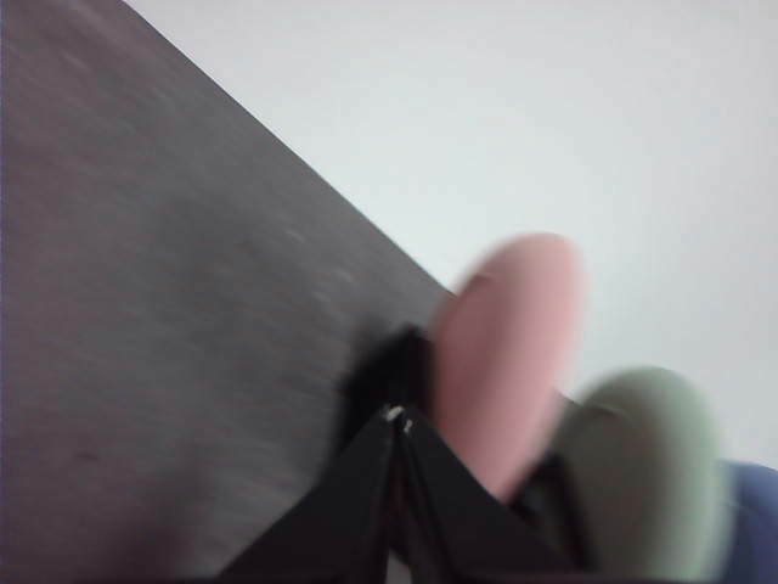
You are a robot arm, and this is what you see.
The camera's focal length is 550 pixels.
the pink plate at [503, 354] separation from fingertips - 16.4 cm
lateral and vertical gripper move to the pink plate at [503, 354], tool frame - 5.2 cm right, then 5.6 cm down
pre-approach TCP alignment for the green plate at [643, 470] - 15.4 cm right, then 15.6 cm down
